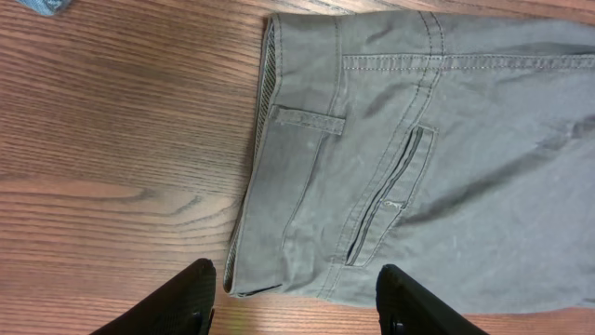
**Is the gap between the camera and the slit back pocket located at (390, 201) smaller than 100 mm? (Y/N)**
N

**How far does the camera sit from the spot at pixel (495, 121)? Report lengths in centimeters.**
~23.8 cm

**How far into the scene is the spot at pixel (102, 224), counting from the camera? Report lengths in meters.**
~0.237 m

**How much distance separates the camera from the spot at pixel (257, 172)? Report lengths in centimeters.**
~23.1 cm

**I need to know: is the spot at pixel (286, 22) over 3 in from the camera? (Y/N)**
Y

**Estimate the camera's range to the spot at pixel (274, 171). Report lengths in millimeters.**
~232 mm

